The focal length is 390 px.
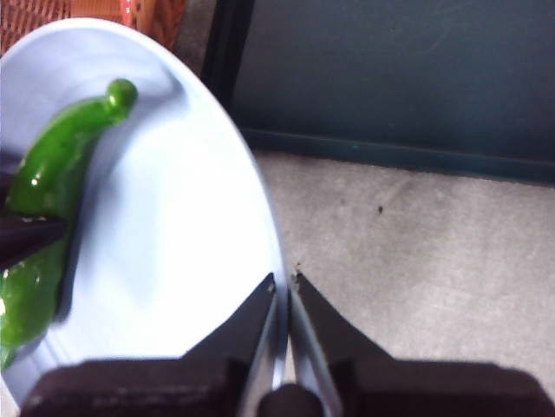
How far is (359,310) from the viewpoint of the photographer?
0.751ft

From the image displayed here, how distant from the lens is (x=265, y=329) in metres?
0.094

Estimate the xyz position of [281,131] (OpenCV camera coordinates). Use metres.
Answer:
(-0.002, -0.051, 0.261)

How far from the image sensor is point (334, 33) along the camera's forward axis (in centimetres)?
25.1

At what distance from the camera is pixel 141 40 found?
0.421ft

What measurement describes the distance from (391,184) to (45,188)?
0.176m

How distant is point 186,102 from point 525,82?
0.562 feet

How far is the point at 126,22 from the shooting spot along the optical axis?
0.858 feet

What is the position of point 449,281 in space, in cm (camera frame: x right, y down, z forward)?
(8.8, 4.0, 21.0)

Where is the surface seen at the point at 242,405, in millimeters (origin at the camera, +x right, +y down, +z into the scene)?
(-8, 36, 72)

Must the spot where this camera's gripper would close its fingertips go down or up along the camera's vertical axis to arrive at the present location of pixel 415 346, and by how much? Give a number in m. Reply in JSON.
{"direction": "down", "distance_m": 0.046}

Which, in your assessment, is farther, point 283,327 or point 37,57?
point 37,57

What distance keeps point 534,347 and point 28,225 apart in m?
0.239

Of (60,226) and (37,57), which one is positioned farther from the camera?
(60,226)

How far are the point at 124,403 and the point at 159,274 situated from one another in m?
0.123

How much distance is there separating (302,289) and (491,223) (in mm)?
137

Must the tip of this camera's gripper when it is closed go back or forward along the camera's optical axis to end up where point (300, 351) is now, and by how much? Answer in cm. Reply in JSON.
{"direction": "back", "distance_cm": 1.8}

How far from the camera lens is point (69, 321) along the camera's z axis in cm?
19.2

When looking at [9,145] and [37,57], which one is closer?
[37,57]

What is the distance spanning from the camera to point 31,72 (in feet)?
0.520

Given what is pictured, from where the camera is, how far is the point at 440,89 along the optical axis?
0.718 feet

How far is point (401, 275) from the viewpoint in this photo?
0.724ft

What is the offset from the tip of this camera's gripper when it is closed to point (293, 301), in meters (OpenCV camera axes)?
(0.002, -0.003, -0.012)

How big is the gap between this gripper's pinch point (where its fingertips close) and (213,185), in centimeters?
5.4

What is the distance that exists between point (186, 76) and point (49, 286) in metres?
0.126

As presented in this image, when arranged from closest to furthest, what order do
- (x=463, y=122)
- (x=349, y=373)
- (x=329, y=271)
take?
1. (x=349, y=373)
2. (x=463, y=122)
3. (x=329, y=271)

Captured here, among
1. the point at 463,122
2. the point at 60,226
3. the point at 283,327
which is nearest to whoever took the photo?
the point at 283,327
